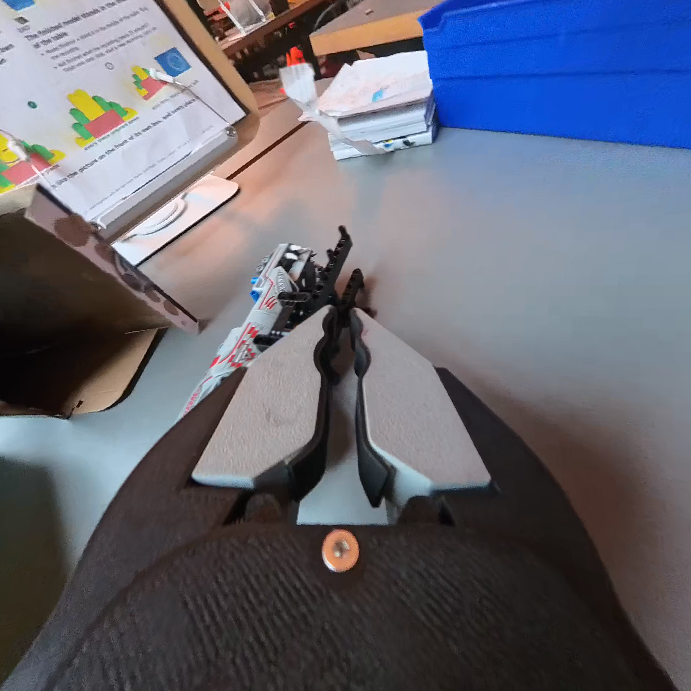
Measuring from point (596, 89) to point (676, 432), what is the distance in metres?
0.276

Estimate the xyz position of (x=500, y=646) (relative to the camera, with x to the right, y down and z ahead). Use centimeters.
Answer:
(2.1, 4.0, 4.2)

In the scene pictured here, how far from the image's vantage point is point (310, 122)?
0.526 metres

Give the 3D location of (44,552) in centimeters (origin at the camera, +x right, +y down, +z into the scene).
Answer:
(-19.1, 13.1, 19.5)

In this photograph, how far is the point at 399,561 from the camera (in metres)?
0.049

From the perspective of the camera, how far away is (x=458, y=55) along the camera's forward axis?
297mm

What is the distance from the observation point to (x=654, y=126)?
0.772 ft

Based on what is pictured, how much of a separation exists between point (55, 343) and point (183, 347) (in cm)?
17.2

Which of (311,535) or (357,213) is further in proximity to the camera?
(357,213)

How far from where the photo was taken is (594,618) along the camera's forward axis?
0.047 meters

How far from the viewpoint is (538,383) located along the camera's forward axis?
168 millimetres

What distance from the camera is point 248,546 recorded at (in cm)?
5.1

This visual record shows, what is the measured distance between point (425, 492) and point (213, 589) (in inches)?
1.61

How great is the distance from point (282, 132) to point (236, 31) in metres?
1.613

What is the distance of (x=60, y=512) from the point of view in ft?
0.685

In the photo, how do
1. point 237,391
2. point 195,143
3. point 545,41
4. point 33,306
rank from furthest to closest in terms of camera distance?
point 195,143, point 33,306, point 545,41, point 237,391

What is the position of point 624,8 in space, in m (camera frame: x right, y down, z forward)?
(0.192, -0.232, 0.204)

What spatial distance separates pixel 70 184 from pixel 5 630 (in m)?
0.351

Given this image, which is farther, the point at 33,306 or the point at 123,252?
the point at 123,252

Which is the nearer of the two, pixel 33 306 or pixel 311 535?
pixel 311 535

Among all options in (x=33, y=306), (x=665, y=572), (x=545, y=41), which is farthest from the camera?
(x=33, y=306)

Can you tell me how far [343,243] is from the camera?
0.684ft

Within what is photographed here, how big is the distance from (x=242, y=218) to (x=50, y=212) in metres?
0.226
